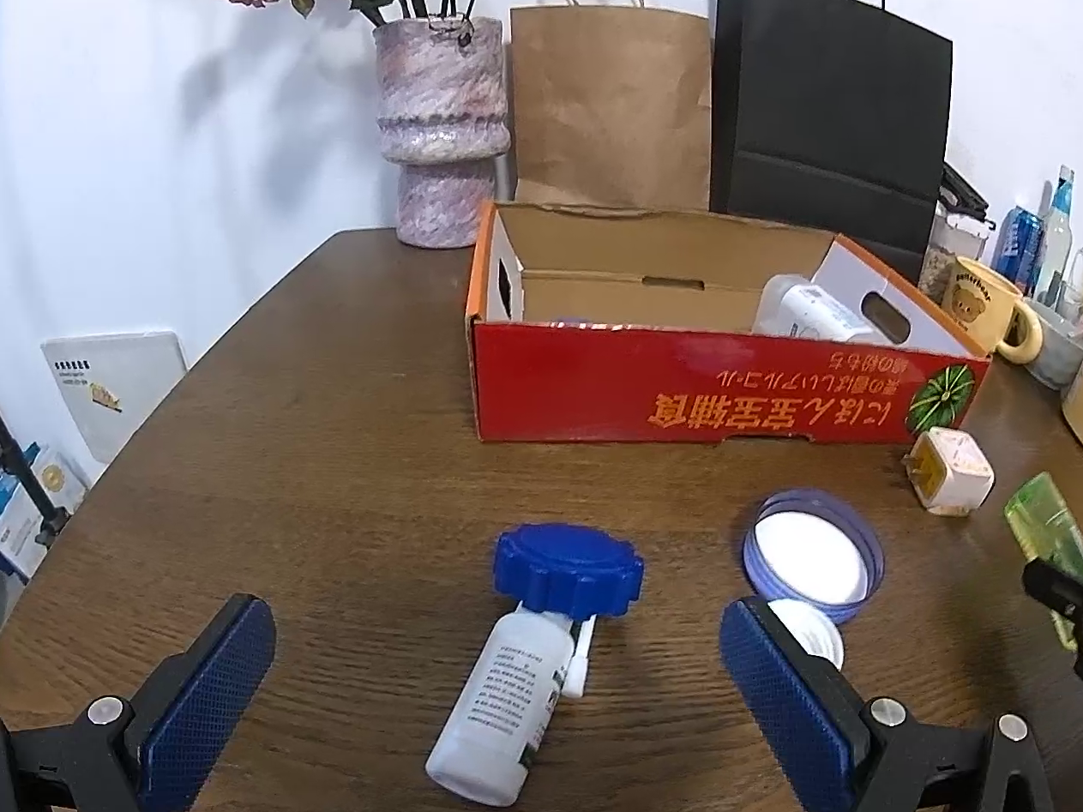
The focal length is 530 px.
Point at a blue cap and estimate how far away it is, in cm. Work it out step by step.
Position in the image: (553, 567)
Opposite edges: (495, 559), (640, 584)
Size in pixels = sqrt((640 - 495)^2 + (584 - 559)^2) = 147 px
Physical size ≈ 5.0 cm
Depth = focal length * physical size / size in pixels = 530 * 5.0 / 147 = 18.0 cm
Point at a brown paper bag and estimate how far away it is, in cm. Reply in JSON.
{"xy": [610, 83], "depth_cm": 42.2}
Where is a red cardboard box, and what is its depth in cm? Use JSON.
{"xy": [586, 354], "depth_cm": 23.2}
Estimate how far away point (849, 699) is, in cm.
6.4
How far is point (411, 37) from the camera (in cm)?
36.0
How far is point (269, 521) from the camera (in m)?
0.231
